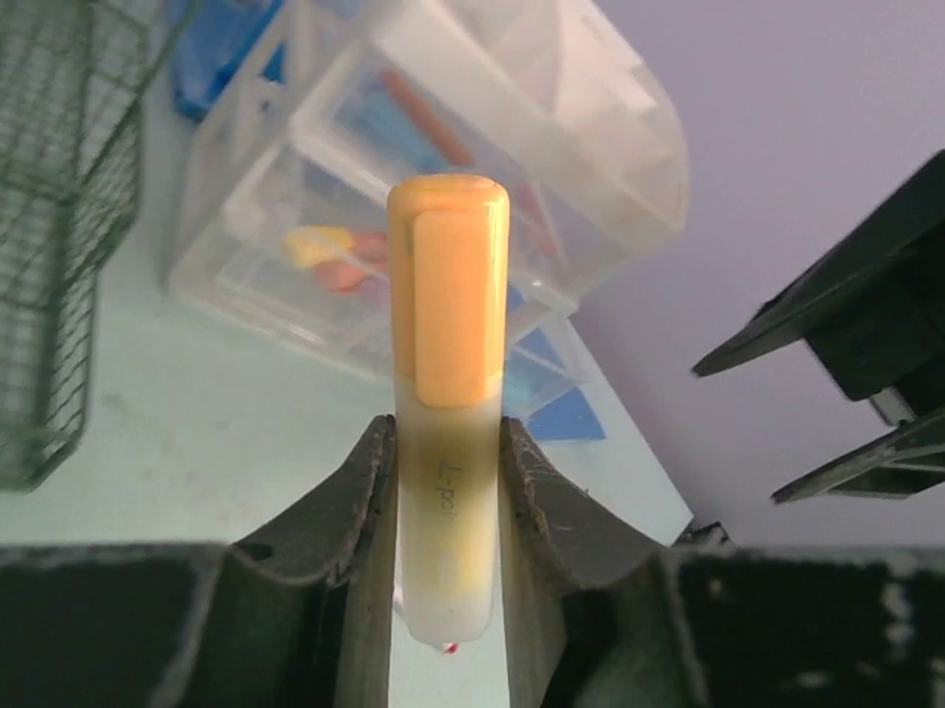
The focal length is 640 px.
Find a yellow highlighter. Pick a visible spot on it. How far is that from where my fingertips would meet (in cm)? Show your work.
Where the fingertips would meet: pixel (457, 432), depth ~ 14.9 cm
Yellow highlighter: pixel (445, 207), depth ~ 11.5 cm
Ahead = object depth - fingertip depth = 11.5 - 14.9 = -3.4 cm
Right of the fingertips ~ -0.2 cm
Down from the fingertips ~ -4.5 cm
Straight-line distance = sqrt(ahead**2 + right**2 + down**2) = sqrt((-3.4)**2 + (-0.2)**2 + (-4.5)**2) = 5.6 cm
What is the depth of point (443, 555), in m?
0.15
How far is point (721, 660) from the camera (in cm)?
3.3
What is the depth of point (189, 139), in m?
0.47
